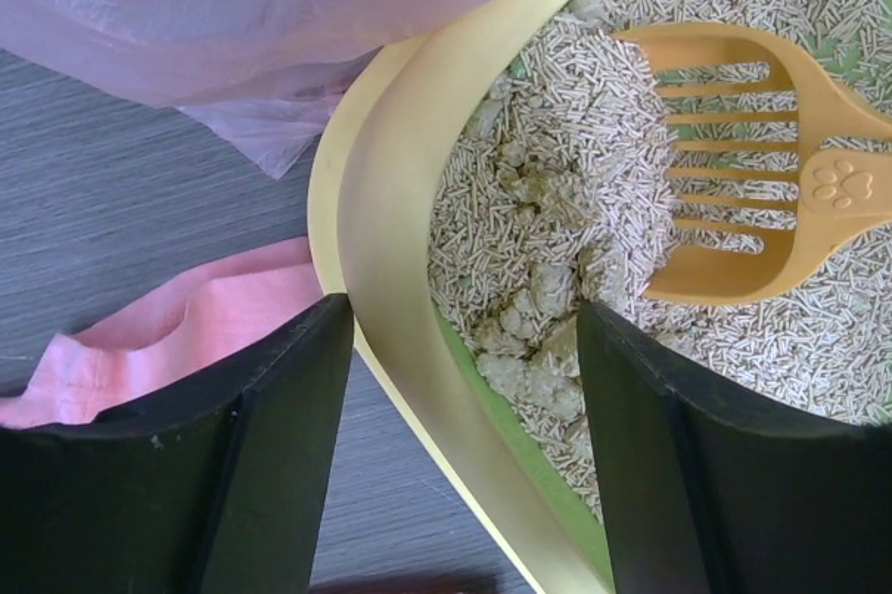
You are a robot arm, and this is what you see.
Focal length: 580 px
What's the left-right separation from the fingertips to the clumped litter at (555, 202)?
Approximately 35 millimeters to the right.

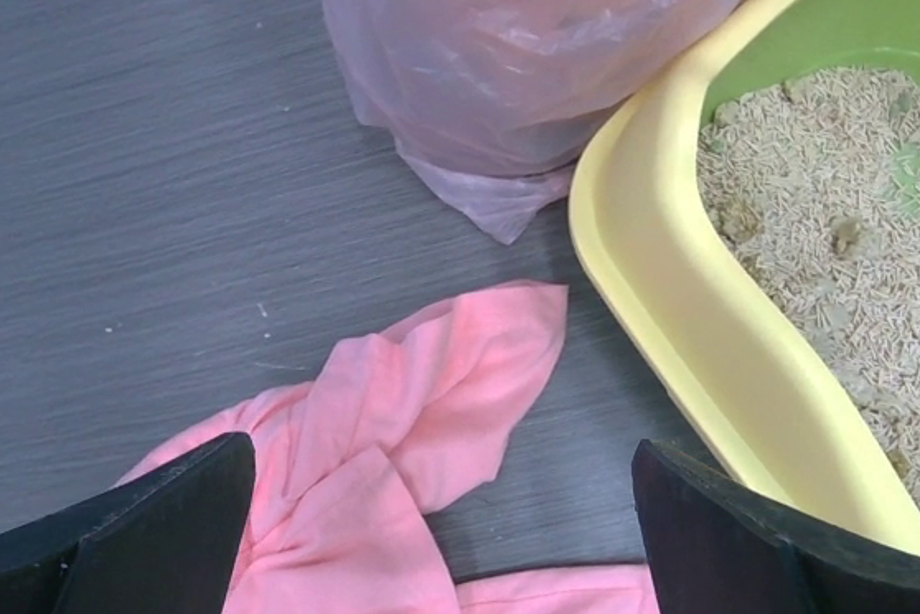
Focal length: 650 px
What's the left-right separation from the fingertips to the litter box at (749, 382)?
Approximately 126 millimeters to the right.

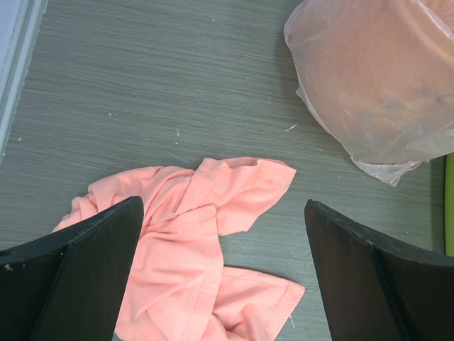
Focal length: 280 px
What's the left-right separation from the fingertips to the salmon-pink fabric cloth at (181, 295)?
Approximately 58 millimeters to the left.

